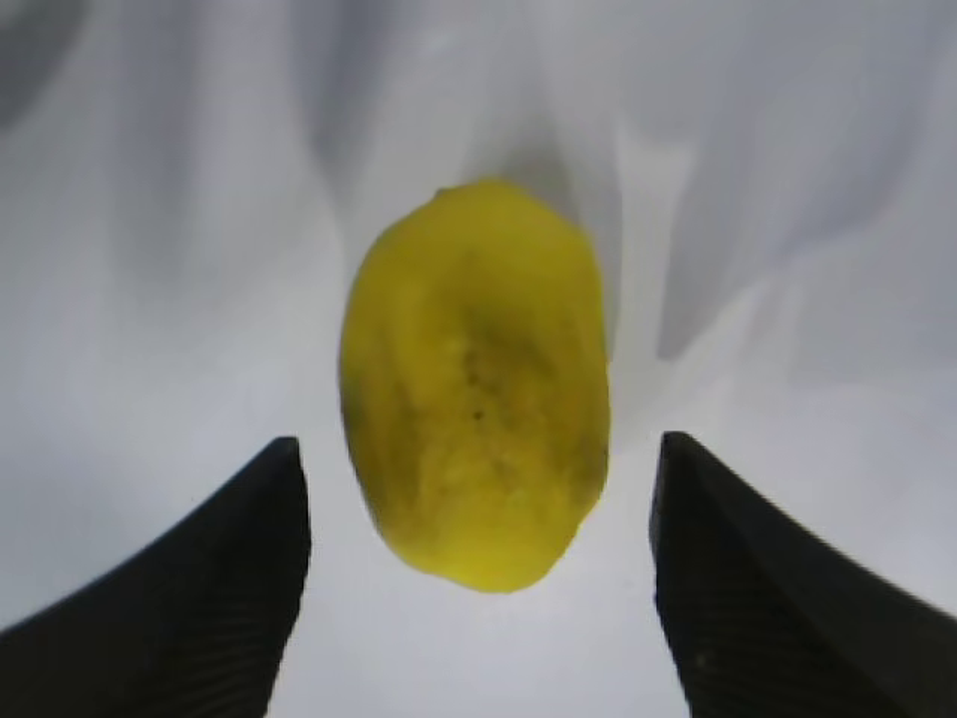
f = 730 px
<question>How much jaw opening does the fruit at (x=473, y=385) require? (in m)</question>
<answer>approximately 0.044 metres</answer>
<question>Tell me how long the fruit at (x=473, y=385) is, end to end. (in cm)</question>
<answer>approximately 6.9 centimetres</answer>
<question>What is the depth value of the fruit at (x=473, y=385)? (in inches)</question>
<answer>approximately 4.3 inches</answer>
